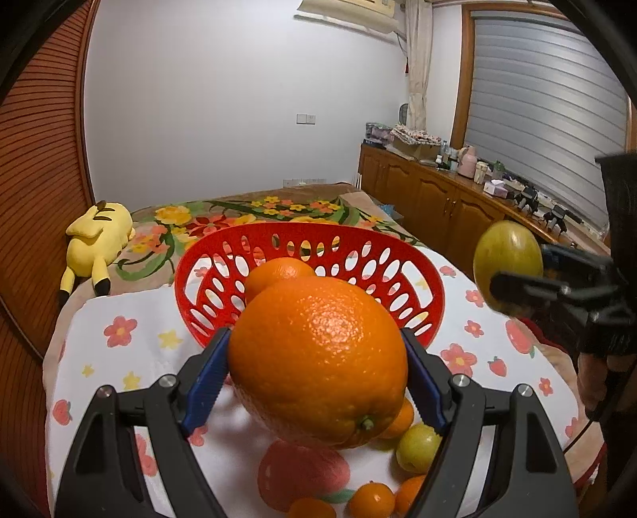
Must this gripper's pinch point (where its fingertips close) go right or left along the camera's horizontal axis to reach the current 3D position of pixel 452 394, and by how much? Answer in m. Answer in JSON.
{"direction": "right", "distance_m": 0.048}

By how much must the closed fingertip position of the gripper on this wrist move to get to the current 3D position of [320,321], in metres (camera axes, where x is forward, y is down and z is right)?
(-0.052, -0.016, 0.002)

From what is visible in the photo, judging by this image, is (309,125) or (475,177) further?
(309,125)

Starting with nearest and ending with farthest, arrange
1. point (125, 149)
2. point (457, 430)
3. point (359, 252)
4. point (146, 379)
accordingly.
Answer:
point (457, 430), point (146, 379), point (359, 252), point (125, 149)

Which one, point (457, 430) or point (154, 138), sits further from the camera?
point (154, 138)

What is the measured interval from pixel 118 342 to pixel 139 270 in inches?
24.42

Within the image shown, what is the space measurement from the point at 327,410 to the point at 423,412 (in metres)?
0.037

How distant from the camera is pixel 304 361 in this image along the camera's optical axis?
0.231 feet

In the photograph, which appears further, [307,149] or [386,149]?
[307,149]

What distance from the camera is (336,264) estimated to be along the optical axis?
0.327m

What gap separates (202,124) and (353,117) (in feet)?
4.385

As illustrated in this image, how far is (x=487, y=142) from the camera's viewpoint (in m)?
1.358

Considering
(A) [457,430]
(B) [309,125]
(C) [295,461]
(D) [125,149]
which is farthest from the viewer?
(B) [309,125]

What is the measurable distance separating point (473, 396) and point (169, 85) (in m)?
2.152

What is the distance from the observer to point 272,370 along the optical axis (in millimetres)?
72

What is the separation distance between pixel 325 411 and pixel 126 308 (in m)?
0.340

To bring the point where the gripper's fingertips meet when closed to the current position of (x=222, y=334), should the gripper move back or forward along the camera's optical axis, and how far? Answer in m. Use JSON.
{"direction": "back", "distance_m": 0.031}

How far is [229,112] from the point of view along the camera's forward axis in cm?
157.3

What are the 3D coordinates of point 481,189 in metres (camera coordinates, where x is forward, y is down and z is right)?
(1.244, -0.481, 1.058)

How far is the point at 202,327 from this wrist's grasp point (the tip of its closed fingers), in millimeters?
106

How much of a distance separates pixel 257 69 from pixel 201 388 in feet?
6.944

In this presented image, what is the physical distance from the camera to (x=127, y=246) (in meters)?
0.781

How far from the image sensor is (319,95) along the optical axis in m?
1.736

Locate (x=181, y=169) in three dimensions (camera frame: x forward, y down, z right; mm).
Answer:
(1678, -773, -1096)

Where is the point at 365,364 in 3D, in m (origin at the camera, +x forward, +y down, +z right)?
(0.070, 0.031, 0.016)

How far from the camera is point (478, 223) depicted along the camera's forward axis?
3.975 feet

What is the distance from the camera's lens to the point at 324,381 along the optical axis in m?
0.067
